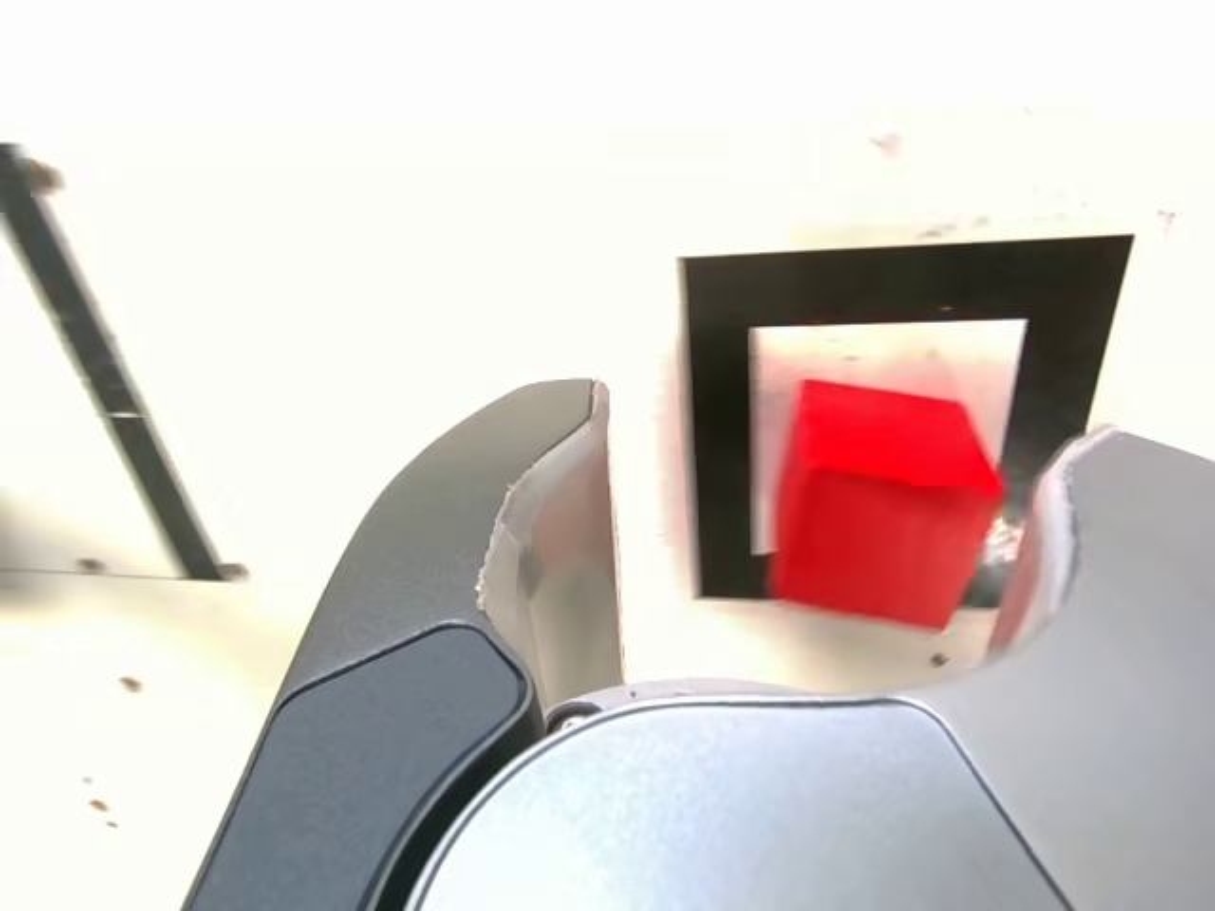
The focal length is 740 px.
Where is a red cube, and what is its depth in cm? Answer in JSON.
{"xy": [879, 496], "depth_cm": 15.7}
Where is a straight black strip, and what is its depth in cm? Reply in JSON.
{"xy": [105, 390], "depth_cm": 23.3}
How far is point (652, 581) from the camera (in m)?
0.23
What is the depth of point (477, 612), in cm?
7.4
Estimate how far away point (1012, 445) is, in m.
0.19
